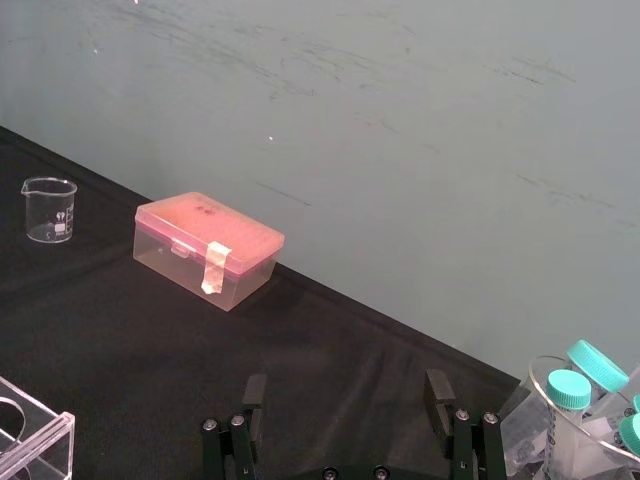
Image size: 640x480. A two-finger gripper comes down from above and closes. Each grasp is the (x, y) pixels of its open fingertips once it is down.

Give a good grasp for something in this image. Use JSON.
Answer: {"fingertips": [[7, 213], [88, 217]]}

